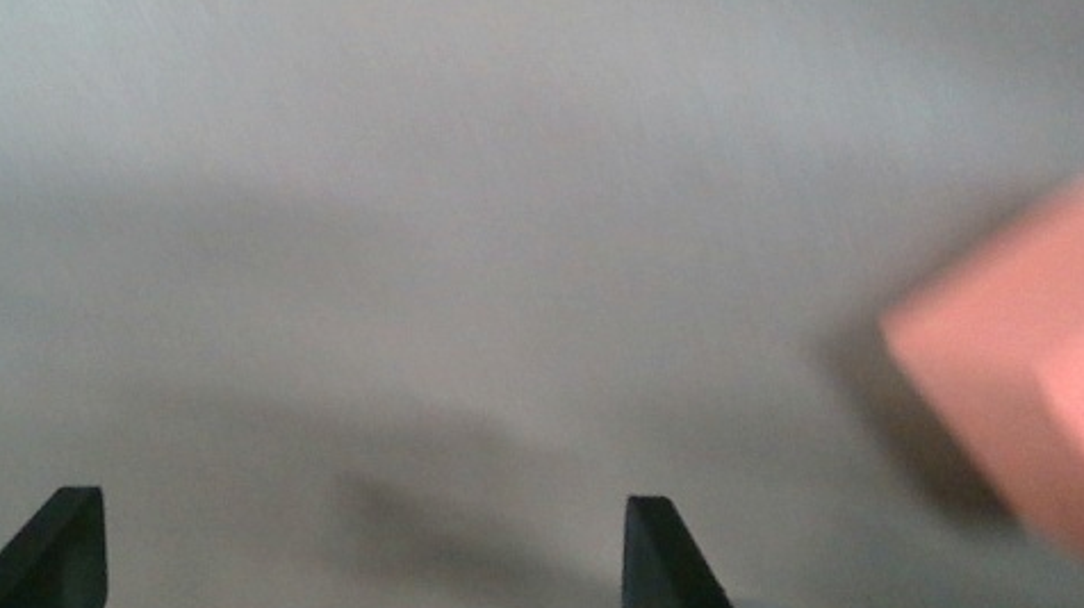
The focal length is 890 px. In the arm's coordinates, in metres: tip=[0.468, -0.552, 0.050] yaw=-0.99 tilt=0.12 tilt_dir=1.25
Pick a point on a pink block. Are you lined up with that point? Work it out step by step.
Pink block: pixel (1019, 344)
Where the gripper would land: (398, 452)
Error right in the picture ≈ 0.123 m
Error up in the picture ≈ 0.034 m
Picture right, in the arm's axes = (cos(yaw), sin(yaw)) = (cos(-0.99), sin(-0.99)) = (0.549, -0.836)
Picture up, in the arm's axes = (-sin(yaw), cos(yaw)) = (0.836, 0.549)
Move = error right × picture right + error up × picture up = 0.123 × (0.549, -0.836) + 0.034 × (0.836, 0.549) = (0.096, -0.084) m
Target = tip + move = (0.468, -0.552) + (0.096, -0.084) = (0.564, -0.636) m
Length of the move = √(0.096² + (-0.084)²) = 0.128 m
Lined up (within 0.02 m)? 0.128 ≥ 0.02, so no
